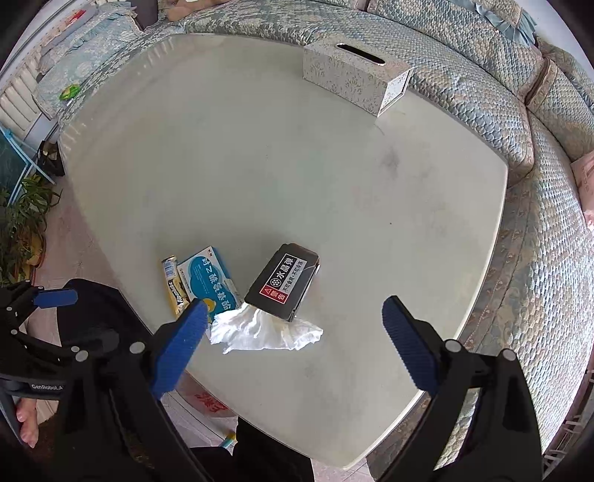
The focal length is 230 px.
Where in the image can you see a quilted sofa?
[550,208]

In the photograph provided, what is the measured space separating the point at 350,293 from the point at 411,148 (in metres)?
0.273

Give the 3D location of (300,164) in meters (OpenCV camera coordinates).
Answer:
(0.005, -0.113, 0.341)

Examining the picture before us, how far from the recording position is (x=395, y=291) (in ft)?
0.922

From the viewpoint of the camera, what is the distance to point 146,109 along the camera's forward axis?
0.419 metres

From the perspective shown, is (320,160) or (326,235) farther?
(320,160)

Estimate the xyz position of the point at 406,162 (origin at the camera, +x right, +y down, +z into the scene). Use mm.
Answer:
(182, -125, 338)

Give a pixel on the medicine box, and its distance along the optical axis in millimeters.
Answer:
[210,280], 273 millimeters

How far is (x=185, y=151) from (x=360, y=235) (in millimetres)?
336

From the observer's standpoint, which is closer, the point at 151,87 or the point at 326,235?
the point at 326,235

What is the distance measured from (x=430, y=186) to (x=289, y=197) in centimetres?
23.2

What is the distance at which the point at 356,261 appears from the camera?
296 mm

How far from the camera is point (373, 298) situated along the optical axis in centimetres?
28.1

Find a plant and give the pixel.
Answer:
(22,219)

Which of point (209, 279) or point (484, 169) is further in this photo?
point (484, 169)

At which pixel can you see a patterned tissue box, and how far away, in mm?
(356, 80), 324 mm

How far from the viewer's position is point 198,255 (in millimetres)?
285

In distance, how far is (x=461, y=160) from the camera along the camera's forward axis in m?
0.338

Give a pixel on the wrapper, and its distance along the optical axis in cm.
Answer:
[172, 286], 27.0 cm

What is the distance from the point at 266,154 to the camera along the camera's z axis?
0.349 meters

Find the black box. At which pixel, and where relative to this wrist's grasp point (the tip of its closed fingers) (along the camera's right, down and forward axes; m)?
(284,282), offset (-0.015, 0.011, 0.110)

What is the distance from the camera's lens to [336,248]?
0.301 m

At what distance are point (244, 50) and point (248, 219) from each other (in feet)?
1.739
